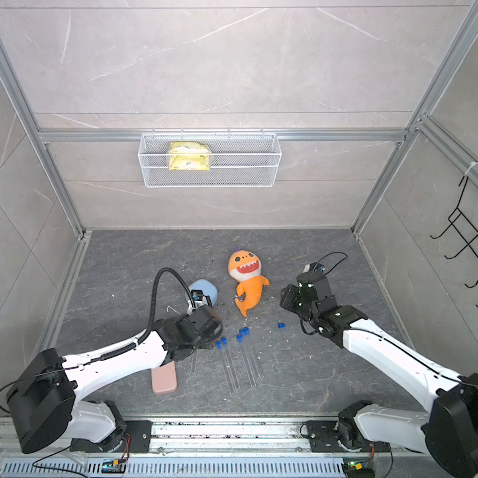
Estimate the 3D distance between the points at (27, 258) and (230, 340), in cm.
69.6
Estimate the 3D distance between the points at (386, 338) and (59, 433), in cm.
57.3
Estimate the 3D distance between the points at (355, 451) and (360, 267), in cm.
63.1
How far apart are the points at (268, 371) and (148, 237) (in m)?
0.69
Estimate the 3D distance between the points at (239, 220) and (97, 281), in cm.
62.3
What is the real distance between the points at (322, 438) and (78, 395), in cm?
64.0
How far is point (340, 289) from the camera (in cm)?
105.2
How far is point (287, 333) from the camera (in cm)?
94.2
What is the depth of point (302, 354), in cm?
89.8
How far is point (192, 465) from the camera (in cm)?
71.6
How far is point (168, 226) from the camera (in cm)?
126.7
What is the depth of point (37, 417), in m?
0.41
